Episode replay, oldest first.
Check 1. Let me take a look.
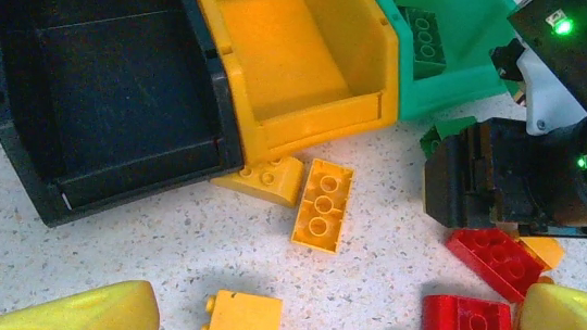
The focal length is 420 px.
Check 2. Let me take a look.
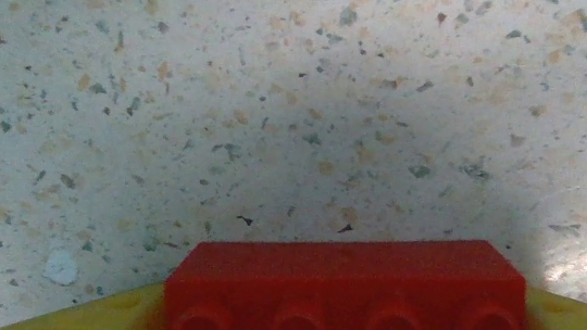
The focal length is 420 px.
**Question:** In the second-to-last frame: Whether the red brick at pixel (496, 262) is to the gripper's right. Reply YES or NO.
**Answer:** YES

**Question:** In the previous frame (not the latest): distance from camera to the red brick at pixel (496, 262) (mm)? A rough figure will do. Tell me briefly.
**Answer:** Roughly 302 millimetres from the viewpoint.

